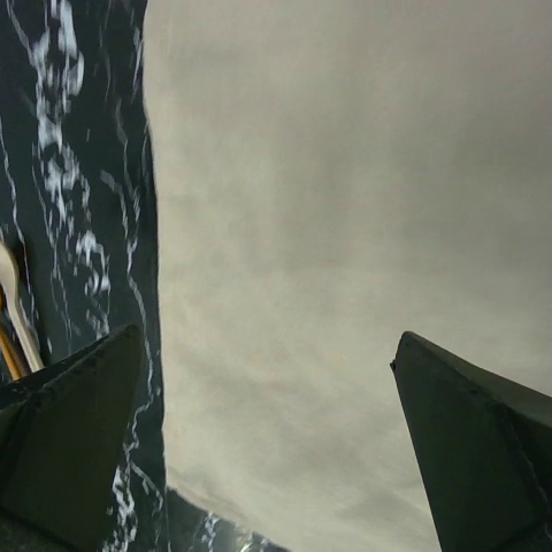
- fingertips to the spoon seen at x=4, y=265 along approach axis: 6.5in
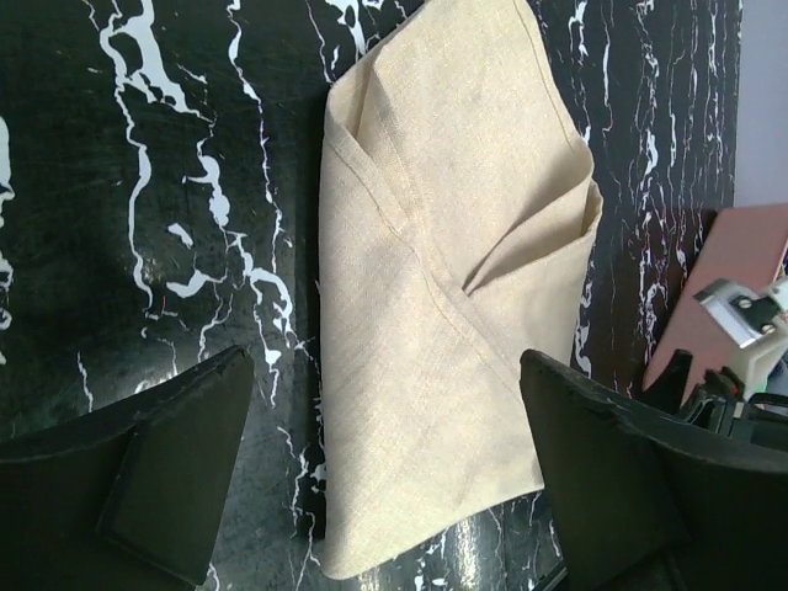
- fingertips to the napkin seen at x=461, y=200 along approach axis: 5.9in
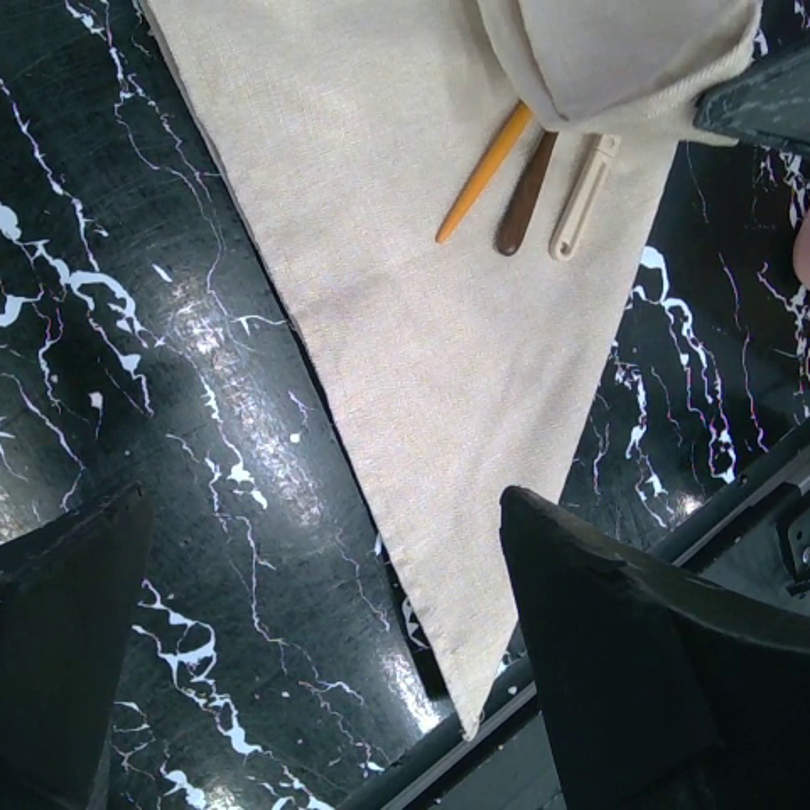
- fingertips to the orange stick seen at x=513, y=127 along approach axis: 9.1in
